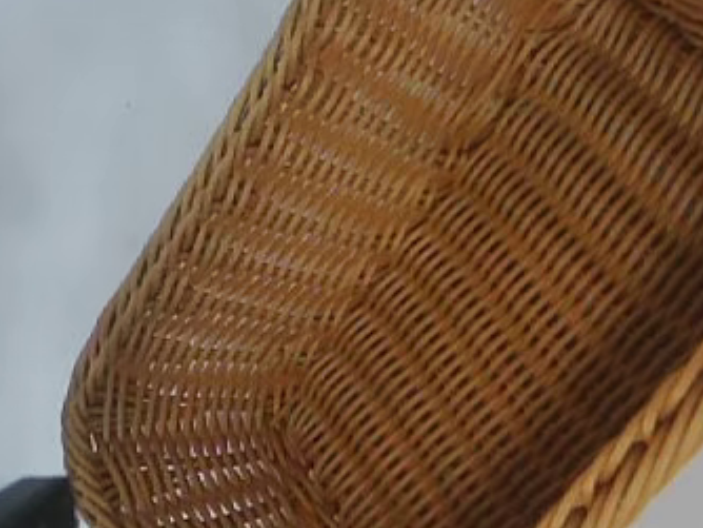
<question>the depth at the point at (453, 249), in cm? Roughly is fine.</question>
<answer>38 cm</answer>
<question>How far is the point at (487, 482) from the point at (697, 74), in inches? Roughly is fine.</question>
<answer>6 in</answer>
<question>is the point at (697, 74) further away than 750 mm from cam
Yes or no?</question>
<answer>No</answer>
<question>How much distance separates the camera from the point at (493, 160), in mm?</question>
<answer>369 mm</answer>
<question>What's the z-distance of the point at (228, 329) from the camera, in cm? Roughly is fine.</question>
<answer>39 cm</answer>
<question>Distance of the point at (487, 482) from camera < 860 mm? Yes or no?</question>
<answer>Yes</answer>
